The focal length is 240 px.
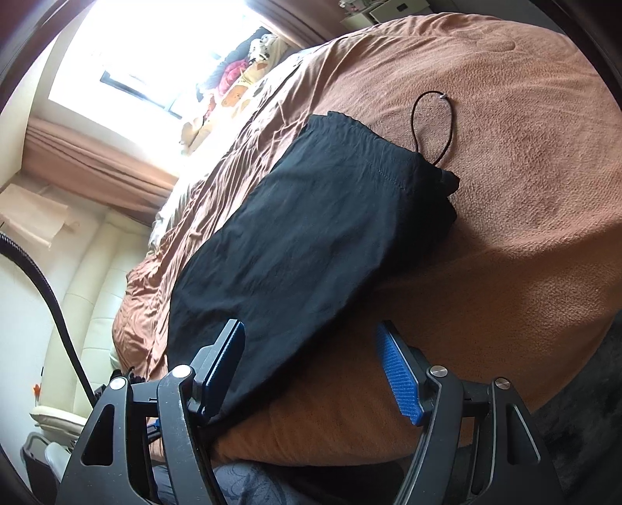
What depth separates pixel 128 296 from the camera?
1.083m

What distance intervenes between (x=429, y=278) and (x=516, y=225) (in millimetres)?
58

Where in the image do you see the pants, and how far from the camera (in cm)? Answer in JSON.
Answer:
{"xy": [311, 241], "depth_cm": 17.6}

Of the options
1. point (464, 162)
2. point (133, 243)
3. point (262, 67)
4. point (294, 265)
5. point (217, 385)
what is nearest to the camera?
point (217, 385)

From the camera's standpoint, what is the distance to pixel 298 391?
16.1 centimetres

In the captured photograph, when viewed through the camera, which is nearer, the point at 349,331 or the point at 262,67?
the point at 349,331

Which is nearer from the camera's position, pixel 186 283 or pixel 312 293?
pixel 312 293

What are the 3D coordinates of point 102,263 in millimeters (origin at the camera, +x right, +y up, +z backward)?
(-1625, 25, -1406)

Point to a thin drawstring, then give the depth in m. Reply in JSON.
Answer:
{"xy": [451, 124], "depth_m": 0.141}

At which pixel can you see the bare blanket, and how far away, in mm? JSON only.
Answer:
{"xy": [505, 194], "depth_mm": 100}

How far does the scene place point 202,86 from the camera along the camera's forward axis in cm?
136.9

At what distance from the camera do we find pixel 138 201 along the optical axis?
151.5 cm

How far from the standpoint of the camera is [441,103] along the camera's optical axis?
0.152 meters

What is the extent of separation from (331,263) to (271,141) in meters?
0.403

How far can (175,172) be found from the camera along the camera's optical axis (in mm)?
1522

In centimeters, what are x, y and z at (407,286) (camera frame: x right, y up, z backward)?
(5.4, -1.1, -13.0)

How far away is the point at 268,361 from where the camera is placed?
6.60 inches

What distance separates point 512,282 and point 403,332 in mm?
64

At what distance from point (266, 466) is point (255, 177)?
0.459 metres

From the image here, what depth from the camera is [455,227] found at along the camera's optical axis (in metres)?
0.120
